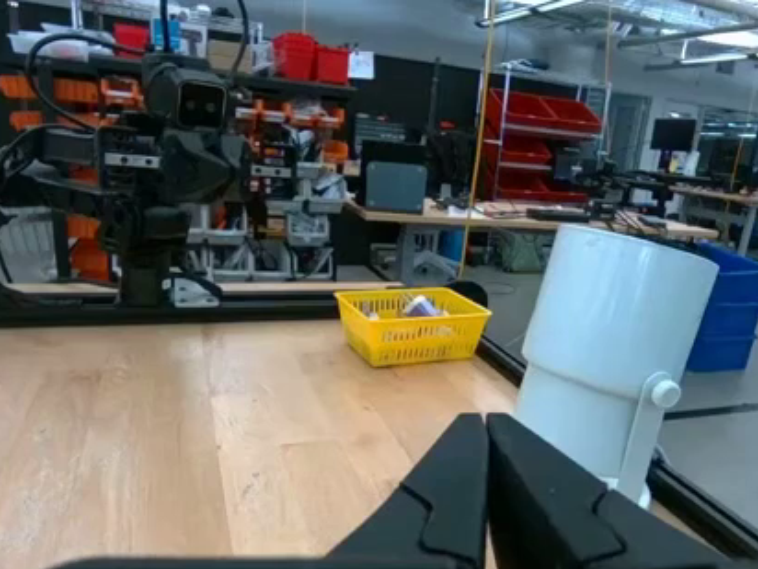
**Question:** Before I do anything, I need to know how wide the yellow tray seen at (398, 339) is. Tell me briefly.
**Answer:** About 15.9cm, judging by the image.

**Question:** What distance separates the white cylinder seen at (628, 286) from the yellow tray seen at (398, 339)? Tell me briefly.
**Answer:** 32.4cm

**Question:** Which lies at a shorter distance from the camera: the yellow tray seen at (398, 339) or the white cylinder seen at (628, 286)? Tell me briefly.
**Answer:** Closer: the white cylinder

